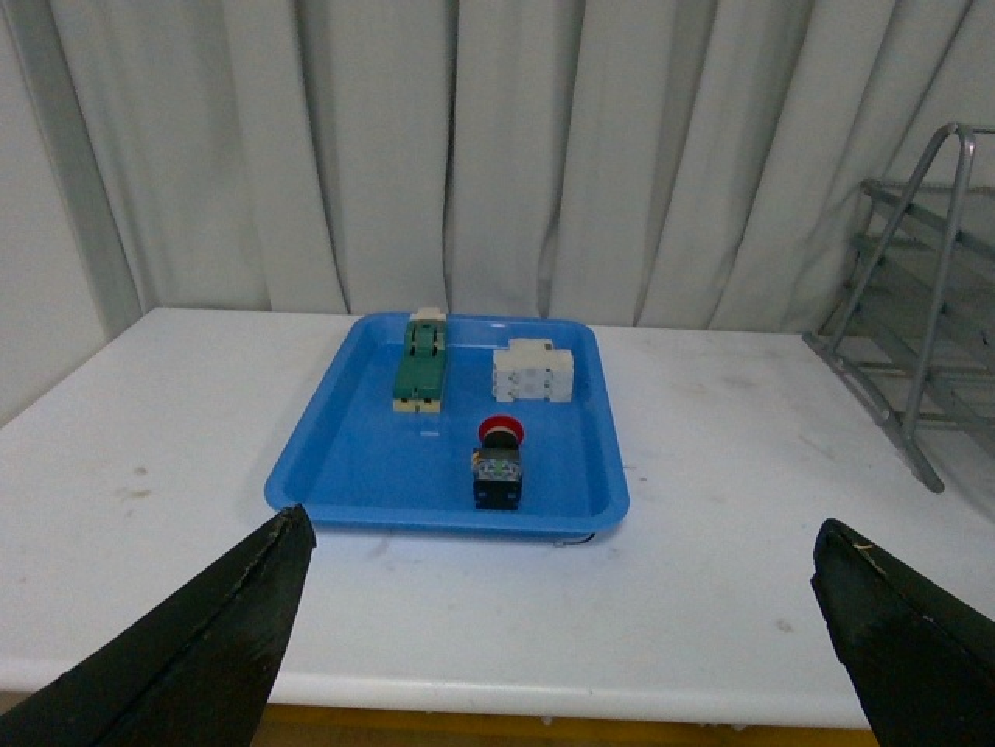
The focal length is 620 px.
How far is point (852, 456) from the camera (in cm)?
54.6
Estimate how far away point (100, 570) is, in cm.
41.5
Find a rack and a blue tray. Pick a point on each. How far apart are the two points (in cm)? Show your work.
Rack: pixel (910, 343), depth ≈ 58.9 cm
Blue tray: pixel (367, 466), depth ≈ 51.7 cm
Offset in the image plane ≈ 51.5 cm
Depth offset = 58.9 − 51.7 = 7.2 cm
Distance = √(offset in the image plane² + depth offset²) = √(51.5² + 7.2²) = 52.0 cm
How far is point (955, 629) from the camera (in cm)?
7.4
